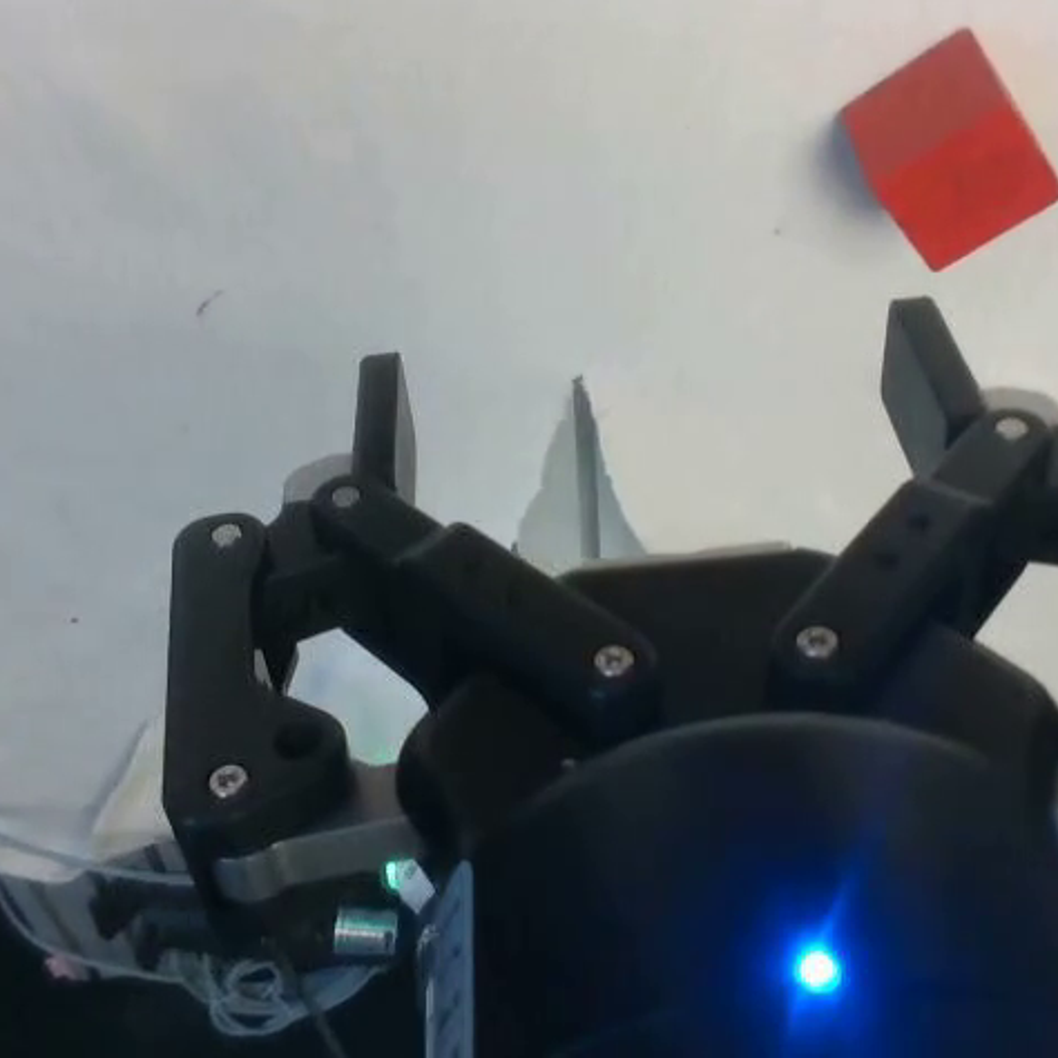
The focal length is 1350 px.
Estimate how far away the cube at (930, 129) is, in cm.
47.1
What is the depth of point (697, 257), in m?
0.53
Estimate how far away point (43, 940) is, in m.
0.93
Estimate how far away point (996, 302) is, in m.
0.55
